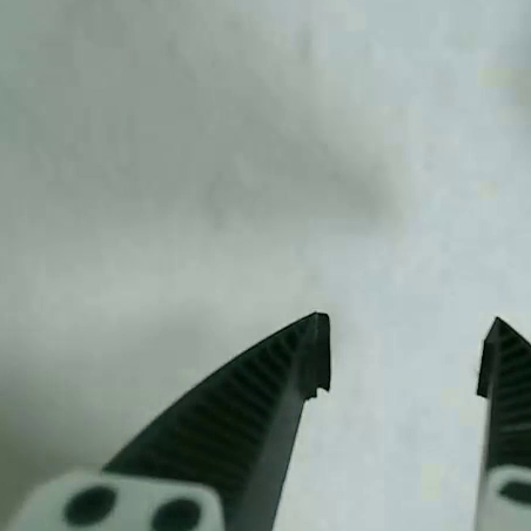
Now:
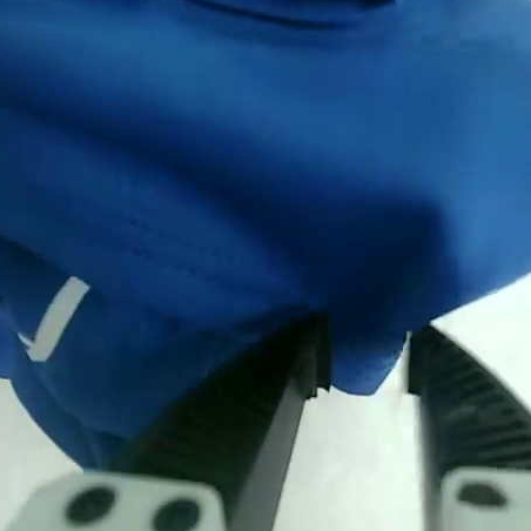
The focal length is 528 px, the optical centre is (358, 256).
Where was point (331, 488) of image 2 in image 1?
out of view
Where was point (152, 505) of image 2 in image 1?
on the gripper
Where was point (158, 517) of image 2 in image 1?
on the gripper
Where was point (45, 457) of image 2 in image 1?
out of view
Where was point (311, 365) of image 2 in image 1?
on the gripper
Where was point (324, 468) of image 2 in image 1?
out of view
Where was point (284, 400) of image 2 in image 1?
on the gripper
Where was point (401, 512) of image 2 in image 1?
out of view
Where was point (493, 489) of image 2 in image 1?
on the gripper
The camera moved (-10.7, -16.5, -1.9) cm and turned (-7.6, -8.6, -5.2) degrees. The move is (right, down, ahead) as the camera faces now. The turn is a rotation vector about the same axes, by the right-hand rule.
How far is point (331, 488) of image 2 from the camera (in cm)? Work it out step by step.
Match in image 1: out of view, so can't triangulate
Depth by eye ≈ 16.9 cm
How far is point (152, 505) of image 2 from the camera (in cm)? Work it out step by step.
Match in image 1: it moves with the camera, so can't triangulate
Depth by eye ≈ 7.2 cm
